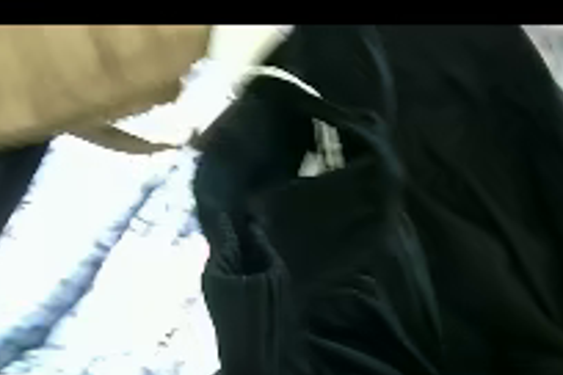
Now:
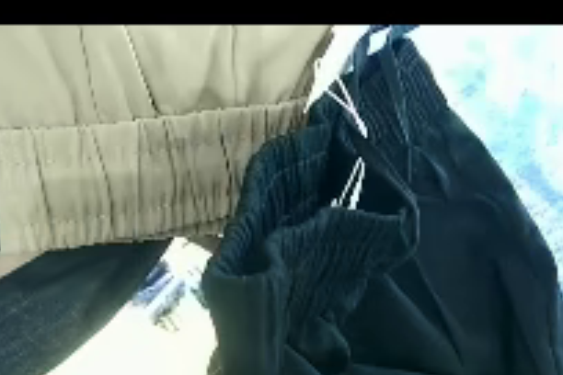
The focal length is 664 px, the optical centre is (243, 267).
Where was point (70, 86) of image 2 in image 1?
out of view
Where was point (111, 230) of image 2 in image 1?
out of view
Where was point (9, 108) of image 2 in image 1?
out of view
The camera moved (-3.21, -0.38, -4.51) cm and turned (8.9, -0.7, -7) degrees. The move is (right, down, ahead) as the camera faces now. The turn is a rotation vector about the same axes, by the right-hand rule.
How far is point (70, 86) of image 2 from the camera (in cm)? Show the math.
Match in image 1: out of view, so can't triangulate
Depth ~ 27.6 cm
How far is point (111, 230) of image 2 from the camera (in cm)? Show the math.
Match in image 1: out of view, so can't triangulate
Depth ~ 30.0 cm
